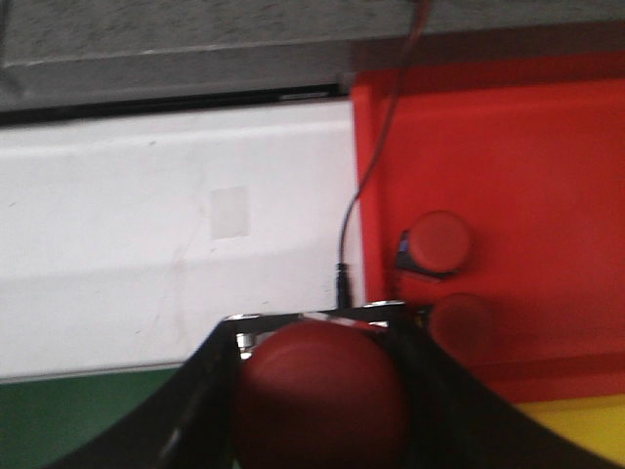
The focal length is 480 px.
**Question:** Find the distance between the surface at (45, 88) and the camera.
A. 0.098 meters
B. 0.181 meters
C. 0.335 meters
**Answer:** C.

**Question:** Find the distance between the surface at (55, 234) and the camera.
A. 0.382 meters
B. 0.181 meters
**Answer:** A.

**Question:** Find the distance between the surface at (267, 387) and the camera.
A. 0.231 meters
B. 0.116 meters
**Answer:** B.

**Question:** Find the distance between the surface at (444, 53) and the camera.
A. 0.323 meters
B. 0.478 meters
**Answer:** A.

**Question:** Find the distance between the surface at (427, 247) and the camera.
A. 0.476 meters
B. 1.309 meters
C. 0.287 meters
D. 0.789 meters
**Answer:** C.

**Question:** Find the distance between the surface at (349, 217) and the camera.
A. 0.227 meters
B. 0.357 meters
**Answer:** B.

